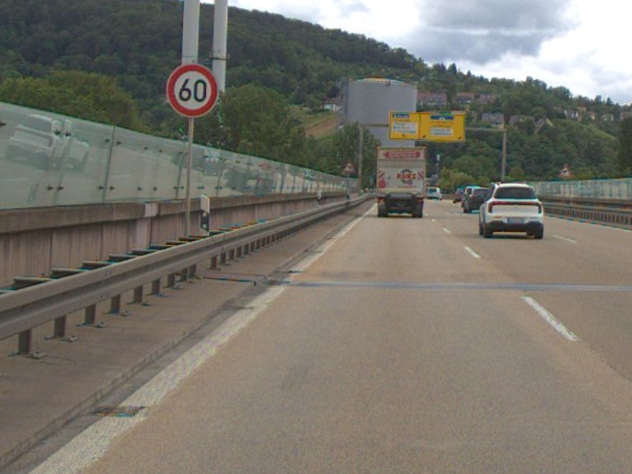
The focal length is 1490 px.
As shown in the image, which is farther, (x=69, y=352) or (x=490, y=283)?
(x=490, y=283)

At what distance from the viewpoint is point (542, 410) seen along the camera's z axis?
34.2 ft

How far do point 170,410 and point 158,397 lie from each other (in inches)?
27.3

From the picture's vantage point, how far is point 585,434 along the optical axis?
9430 millimetres

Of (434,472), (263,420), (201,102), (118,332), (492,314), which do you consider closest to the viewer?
(434,472)

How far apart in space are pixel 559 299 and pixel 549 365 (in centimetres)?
773

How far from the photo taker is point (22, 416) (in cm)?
960

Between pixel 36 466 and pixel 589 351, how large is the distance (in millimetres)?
7294

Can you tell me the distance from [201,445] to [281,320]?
26.9ft

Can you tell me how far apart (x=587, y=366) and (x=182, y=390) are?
370 centimetres

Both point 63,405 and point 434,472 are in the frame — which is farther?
point 63,405

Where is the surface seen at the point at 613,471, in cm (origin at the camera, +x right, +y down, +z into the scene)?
(165, 124, 822)

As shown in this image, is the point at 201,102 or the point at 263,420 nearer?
the point at 263,420

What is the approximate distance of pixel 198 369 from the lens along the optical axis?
12646 millimetres

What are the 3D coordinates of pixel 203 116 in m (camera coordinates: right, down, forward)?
(-1.61, -1.66, 21.61)

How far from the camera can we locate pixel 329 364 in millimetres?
13170

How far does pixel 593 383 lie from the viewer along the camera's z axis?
38.9 ft

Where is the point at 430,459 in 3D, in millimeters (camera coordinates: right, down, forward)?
(655, 1214, 8510)

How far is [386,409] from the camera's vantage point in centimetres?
1056

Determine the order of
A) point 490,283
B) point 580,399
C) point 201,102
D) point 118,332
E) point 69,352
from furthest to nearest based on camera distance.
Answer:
point 490,283 > point 201,102 > point 118,332 > point 69,352 > point 580,399

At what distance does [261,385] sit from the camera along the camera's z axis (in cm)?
1174

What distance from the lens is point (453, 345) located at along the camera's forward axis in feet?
48.1

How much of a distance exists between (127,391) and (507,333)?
580cm
